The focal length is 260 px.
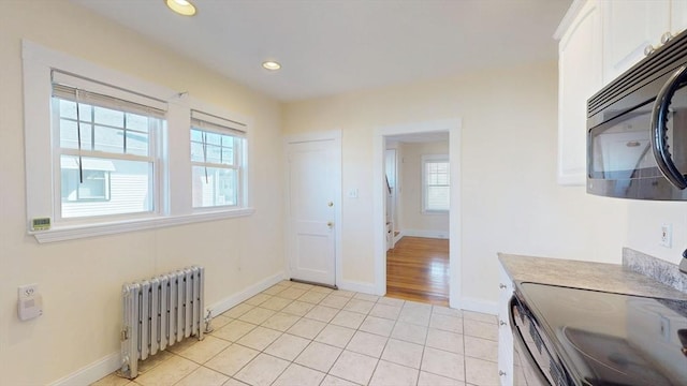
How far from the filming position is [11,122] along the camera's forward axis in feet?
4.83

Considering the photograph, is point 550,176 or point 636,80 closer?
point 636,80

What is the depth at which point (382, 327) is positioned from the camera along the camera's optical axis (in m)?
2.51

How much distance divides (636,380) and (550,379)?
239 mm

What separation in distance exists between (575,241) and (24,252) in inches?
162

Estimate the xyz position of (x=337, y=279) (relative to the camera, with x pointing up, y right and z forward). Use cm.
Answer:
(-117, -8, 350)

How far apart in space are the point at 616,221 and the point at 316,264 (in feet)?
10.3

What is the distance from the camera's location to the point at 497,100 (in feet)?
8.82

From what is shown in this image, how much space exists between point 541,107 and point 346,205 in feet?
7.62

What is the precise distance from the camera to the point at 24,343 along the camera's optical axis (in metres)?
1.52

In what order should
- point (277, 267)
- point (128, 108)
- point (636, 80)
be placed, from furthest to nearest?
point (277, 267), point (128, 108), point (636, 80)

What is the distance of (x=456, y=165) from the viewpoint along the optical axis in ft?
9.34

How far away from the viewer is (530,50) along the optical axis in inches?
91.2

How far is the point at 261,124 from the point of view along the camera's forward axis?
11.1 ft

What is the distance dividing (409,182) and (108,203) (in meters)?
6.36

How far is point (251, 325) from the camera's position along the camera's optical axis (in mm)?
2557

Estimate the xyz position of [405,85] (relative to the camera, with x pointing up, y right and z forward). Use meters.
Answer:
(1.27, 0.73, 3.06)

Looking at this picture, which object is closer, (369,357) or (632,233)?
(632,233)

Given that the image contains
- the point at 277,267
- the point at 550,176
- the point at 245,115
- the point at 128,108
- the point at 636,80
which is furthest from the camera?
the point at 277,267

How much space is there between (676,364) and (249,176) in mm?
3275

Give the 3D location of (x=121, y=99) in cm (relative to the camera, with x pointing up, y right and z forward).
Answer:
(71, -167, 196)

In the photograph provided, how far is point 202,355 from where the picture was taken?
2.10m
